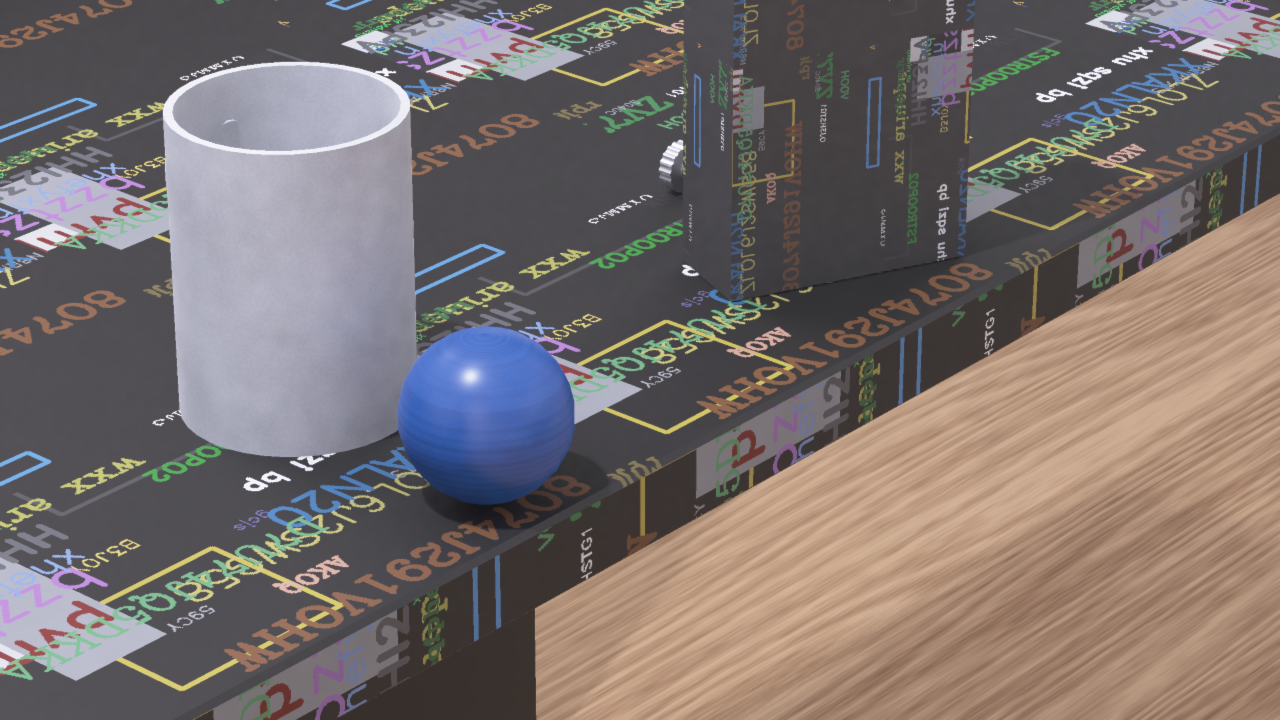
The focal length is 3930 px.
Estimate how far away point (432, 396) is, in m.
1.232
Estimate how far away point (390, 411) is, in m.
1.302
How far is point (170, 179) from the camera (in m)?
1.276
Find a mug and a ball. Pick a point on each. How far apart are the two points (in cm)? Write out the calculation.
Mug: pixel (291, 256), depth ~ 125.9 cm
Ball: pixel (486, 415), depth ~ 122.6 cm
Offset across the image ~ 8.1 cm
Depth offset = 125.9 - 122.6 = 3.3 cm
Straight-line distance = sqrt(offset across the image**2 + depth offset**2) = sqrt(8.1**2 + 3.3**2) = 8.7 cm
